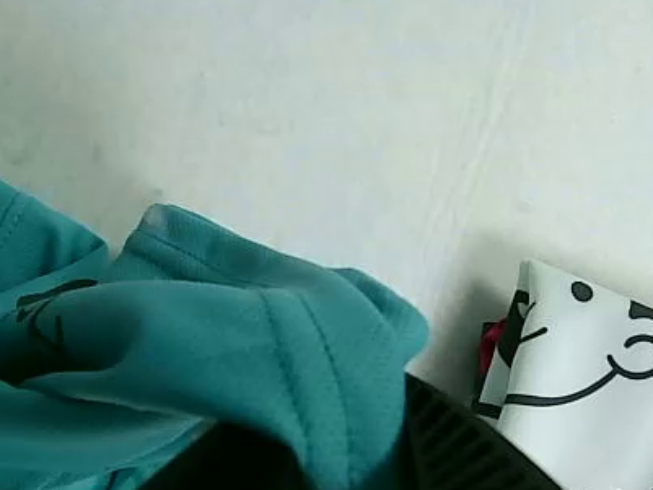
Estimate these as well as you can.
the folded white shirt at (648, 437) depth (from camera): 257 millimetres
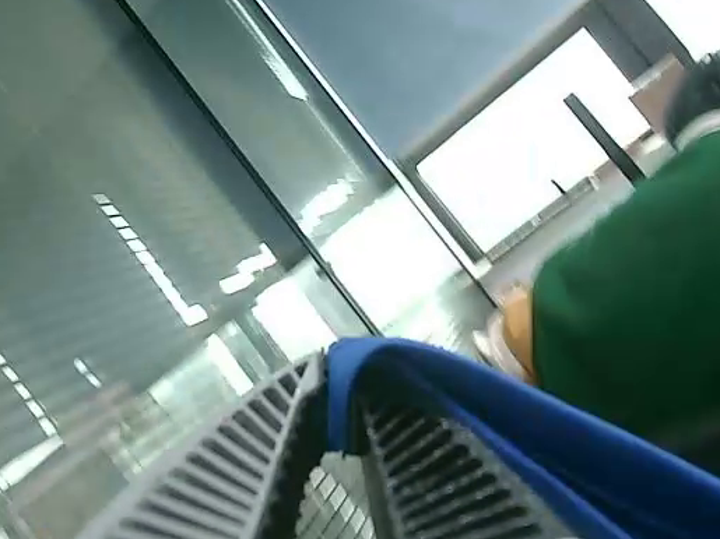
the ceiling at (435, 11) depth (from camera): 2750 millimetres
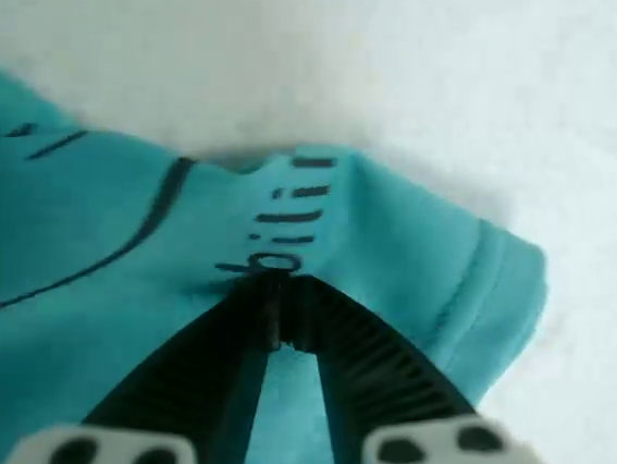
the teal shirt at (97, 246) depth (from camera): 122 millimetres
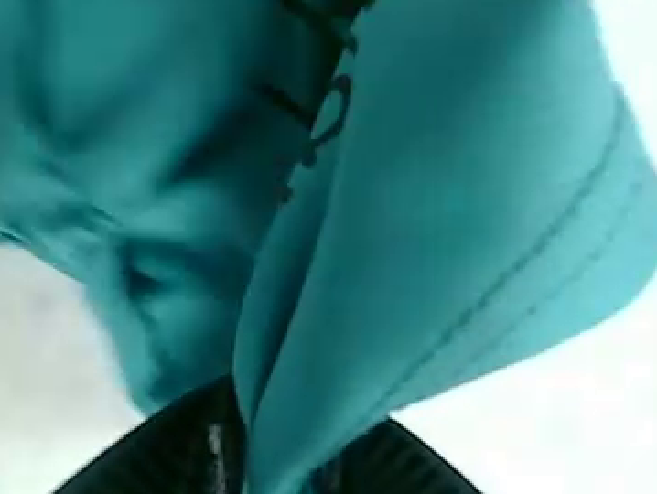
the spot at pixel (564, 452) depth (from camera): 225 millimetres
